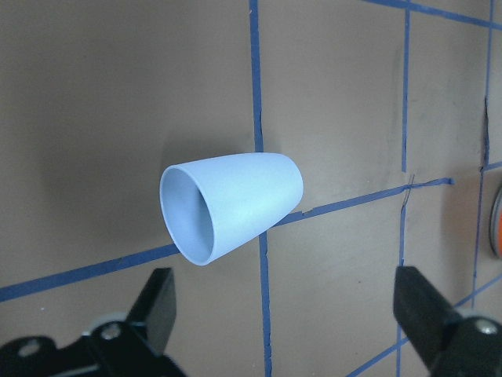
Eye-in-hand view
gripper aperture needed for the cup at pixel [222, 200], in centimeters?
7.1
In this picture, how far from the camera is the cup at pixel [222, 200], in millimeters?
264
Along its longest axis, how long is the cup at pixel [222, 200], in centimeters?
12.2
